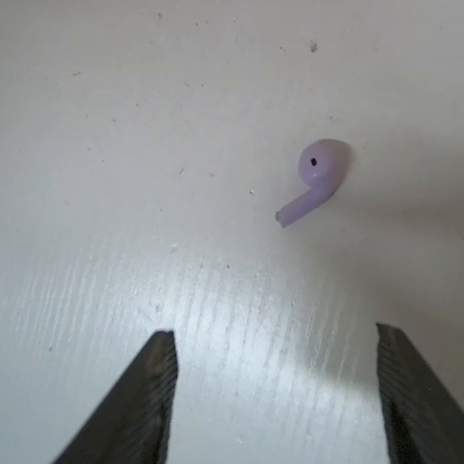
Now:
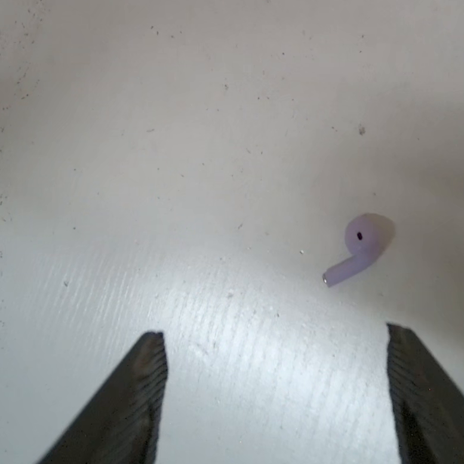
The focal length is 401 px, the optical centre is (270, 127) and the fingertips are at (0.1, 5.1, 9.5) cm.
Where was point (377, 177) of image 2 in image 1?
[332, 98]
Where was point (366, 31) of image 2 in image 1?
out of view
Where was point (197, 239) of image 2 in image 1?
[135, 190]
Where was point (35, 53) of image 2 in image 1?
out of view
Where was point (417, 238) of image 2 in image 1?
[380, 158]
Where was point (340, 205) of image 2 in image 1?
[292, 133]
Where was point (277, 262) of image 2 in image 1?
[224, 206]
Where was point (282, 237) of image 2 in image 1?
[229, 178]
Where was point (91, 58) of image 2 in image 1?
[8, 0]
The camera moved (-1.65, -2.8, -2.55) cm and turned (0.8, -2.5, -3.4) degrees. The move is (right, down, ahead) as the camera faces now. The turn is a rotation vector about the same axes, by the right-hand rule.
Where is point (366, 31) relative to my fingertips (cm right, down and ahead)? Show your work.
Same point in image 1: out of view, so can't triangulate
Depth ≈ 19.4 cm
Right of the camera ≈ 4.6 cm
Down from the camera ≈ -4.3 cm
Offset = (right, down, depth) - fingertips = (4.6, -4.3, 19.4) - (0.1, 5.1, 9.5) = (4.5, -9.4, 9.9) cm
Would closing now pinch that exact spot? no
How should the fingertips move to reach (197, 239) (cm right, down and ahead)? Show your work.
Same point in image 1: (135, 190)
Lens distortion: small, but non-square pixels can throw off triangulation
Depth ≈ 20.3 cm
Right of the camera ≈ -3.7 cm
Down from the camera ≈ 5.3 cm
Offset = (right, down, depth) - fingertips = (-3.7, 5.3, 20.3) - (0.1, 5.1, 9.5) = (-3.8, 0.2, 10.8) cm
Would closing now pinch that exact spot? no
